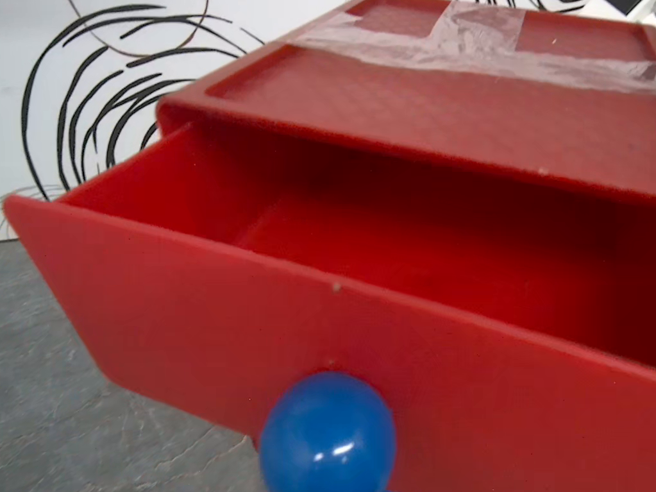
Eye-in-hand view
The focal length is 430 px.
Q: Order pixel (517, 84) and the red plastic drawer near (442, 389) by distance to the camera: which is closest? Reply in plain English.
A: For pixel (517, 84) versus the red plastic drawer near (442, 389), closer to the camera is the red plastic drawer near (442, 389).
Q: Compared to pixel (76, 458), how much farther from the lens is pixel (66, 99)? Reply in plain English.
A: Measured from the camera, pixel (66, 99) sits behind pixel (76, 458) by 175 mm.
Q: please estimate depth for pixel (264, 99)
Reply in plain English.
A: The image puts pixel (264, 99) at a depth of 156 mm.
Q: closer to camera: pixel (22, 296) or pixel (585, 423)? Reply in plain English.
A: Comparing how far pixel (22, 296) and pixel (585, 423) are from the camera, the nearer is pixel (585, 423).
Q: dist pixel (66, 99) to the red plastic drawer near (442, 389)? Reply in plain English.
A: A string stretched from pixel (66, 99) to the red plastic drawer near (442, 389) would measure 503 mm.
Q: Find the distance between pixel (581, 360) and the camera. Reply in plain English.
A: The z-distance from the camera to pixel (581, 360) is 72 mm.
